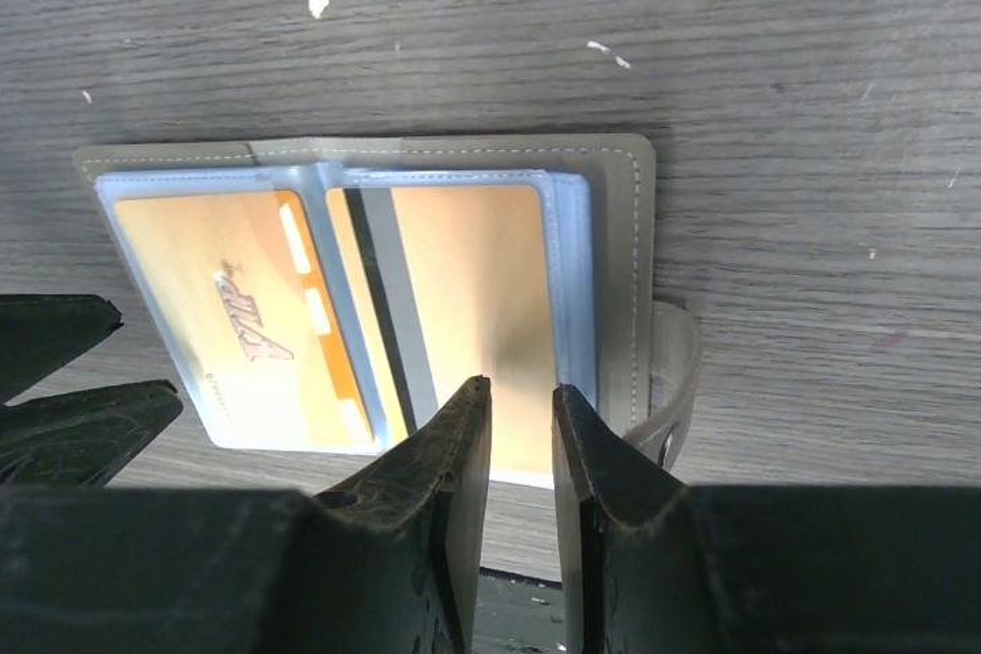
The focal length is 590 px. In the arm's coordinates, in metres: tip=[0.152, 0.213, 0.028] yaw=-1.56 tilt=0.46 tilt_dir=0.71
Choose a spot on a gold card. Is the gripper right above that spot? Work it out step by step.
Gold card: pixel (221, 251)
Spot straight below the gripper: (531, 375)
Error right in the image: about -0.089 m
Error up in the image: about 0.027 m
Image right, in the arm's axes = (cos(yaw), sin(yaw)) = (cos(-1.56), sin(-1.56)) = (0.011, -1.000)
Image up, in the arm's axes = (-sin(yaw), cos(yaw)) = (1.000, 0.011)
Move = error right * image right + error up * image up = -0.089 * (0.011, -1.000) + 0.027 * (1.000, 0.011) = (0.026, 0.089) m
Target = tip + move = (0.152, 0.213) + (0.026, 0.089) = (0.178, 0.302) m
Distance to move = sqrt(0.026^2 + 0.089^2) = 0.093 m
Lined up (within 0.02 m)? 0.093 >= 0.02, so no
